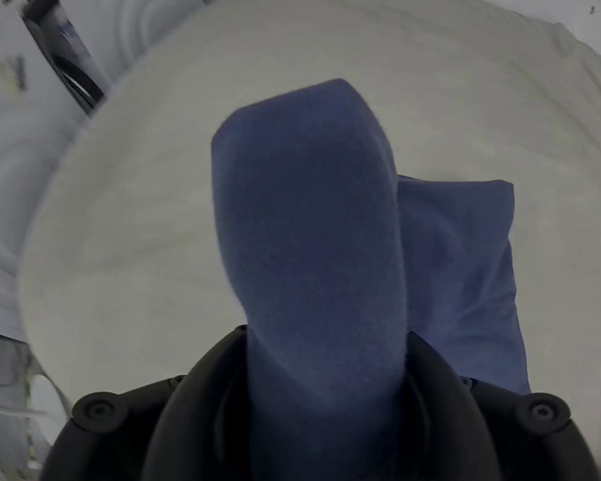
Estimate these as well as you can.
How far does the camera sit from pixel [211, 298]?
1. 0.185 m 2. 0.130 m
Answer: 1
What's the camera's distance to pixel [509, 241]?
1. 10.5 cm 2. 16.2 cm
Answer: 2
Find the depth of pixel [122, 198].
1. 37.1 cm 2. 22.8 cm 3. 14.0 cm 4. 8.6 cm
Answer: 2
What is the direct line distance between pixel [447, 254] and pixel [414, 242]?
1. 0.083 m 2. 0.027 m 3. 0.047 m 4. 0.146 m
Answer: 2
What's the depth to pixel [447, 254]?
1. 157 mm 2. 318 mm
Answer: 1
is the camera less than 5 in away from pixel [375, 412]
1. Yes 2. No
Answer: 1
